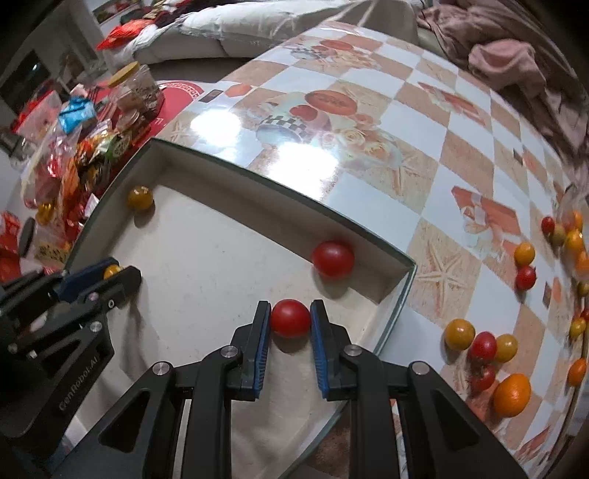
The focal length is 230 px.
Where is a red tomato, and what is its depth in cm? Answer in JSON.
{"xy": [291, 316], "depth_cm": 10.6}
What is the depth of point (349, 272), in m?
0.121
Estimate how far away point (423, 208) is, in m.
0.145
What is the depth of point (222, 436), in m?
0.039
